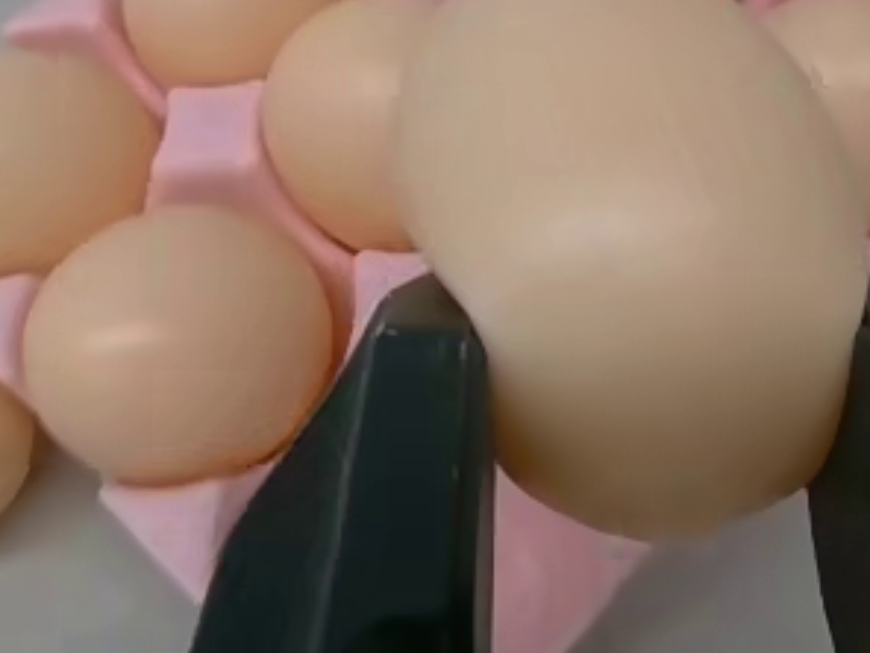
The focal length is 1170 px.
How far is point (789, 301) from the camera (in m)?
0.083
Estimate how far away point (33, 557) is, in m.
0.170
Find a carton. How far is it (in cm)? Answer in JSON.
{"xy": [192, 157], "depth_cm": 16.6}
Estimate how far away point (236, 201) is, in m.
0.164
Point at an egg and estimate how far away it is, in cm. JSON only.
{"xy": [630, 230], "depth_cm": 8.3}
